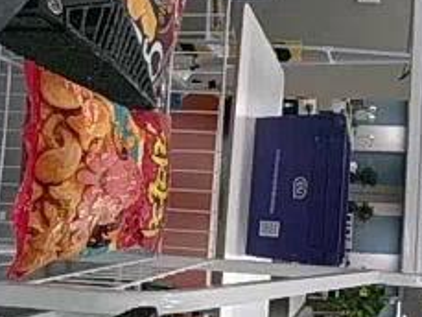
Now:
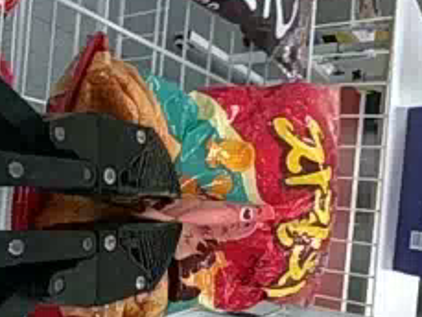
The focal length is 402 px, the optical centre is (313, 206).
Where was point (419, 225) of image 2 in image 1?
[266, 216]
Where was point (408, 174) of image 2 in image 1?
[256, 173]
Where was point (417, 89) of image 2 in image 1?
[263, 102]
